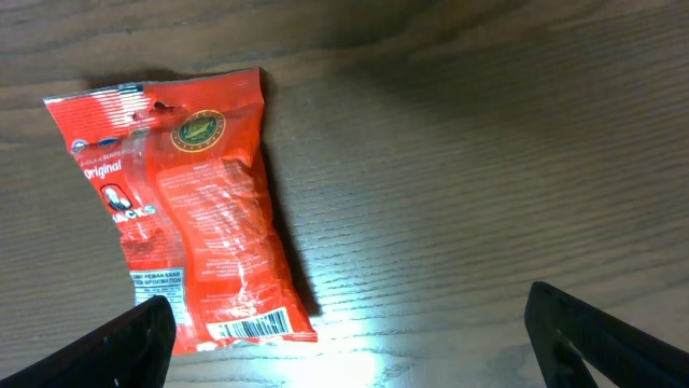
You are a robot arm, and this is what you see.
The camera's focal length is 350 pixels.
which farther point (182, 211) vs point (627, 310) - Point (627, 310).
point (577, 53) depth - 19.2 cm.
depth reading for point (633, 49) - 19.1 cm.
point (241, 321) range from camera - 19.0 cm.
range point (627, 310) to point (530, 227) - 7.9 cm.
